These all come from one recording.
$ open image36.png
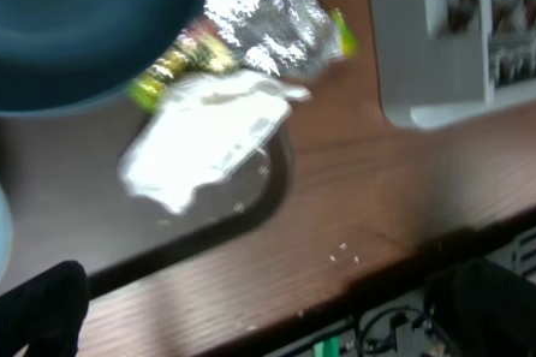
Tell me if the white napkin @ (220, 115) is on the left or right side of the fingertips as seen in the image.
left
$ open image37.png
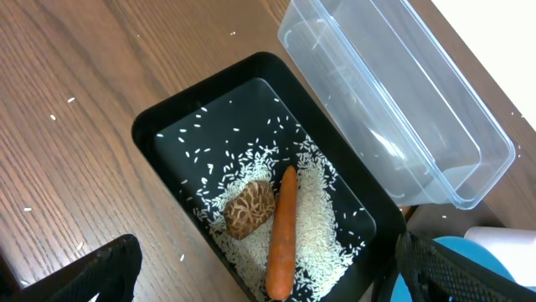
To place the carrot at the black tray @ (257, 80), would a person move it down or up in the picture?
up
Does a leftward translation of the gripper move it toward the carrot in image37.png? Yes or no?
no
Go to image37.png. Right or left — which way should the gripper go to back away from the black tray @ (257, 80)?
right
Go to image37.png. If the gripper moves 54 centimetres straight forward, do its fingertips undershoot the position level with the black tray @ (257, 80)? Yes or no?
no
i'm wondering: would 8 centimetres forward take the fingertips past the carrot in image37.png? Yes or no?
no
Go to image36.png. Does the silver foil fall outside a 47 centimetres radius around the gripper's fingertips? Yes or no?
no
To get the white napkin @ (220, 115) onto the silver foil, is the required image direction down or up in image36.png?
up
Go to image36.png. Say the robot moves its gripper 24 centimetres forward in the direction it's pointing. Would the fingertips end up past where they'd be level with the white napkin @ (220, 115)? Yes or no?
yes
